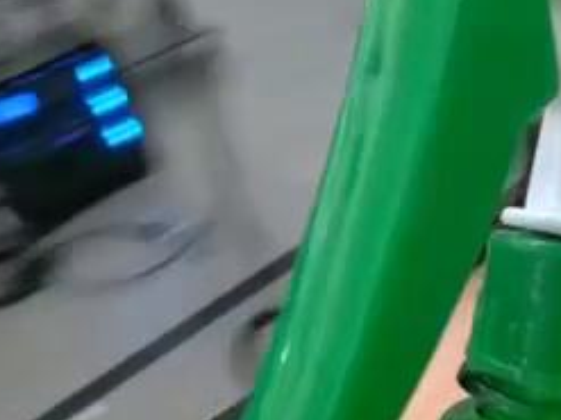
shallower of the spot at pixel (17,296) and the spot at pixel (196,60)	The spot at pixel (17,296).
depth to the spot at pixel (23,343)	2.09 metres.
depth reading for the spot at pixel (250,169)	2.55 metres.
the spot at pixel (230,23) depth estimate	3.70 metres.
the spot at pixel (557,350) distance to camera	0.07 metres.
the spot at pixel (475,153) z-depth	0.07 metres.
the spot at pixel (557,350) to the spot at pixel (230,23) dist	3.75 metres.
